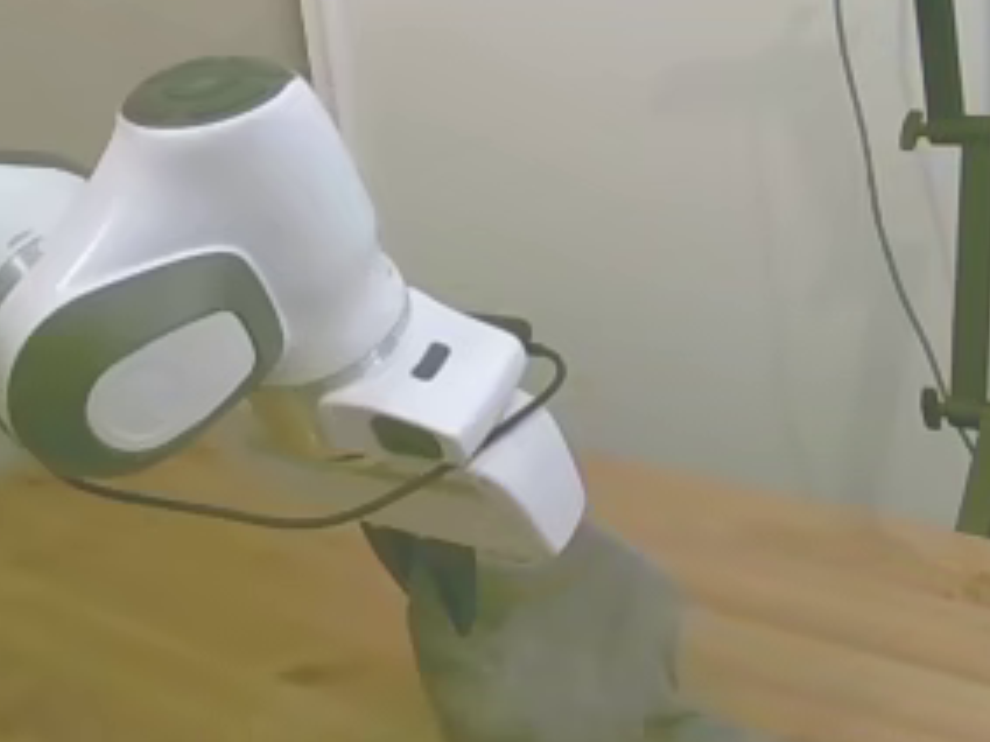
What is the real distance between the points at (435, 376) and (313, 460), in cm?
11.2
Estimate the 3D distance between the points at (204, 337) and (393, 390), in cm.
9.9
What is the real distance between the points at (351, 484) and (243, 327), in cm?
16.4
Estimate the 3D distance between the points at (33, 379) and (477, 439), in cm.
18.7
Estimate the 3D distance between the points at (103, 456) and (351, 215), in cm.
13.9
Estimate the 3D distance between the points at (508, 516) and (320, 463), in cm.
10.5
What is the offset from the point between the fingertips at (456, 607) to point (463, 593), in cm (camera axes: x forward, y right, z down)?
-1.8, 0.3, -1.2
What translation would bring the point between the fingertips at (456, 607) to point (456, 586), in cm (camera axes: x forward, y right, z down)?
-2.8, -0.1, -1.9
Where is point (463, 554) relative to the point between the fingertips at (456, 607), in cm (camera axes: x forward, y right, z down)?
-2.9, 0.3, -3.5
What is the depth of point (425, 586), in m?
0.720
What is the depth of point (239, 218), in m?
0.539
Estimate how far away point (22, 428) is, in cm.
52.5
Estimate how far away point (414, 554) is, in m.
0.702
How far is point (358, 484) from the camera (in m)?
0.669
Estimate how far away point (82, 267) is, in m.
0.524
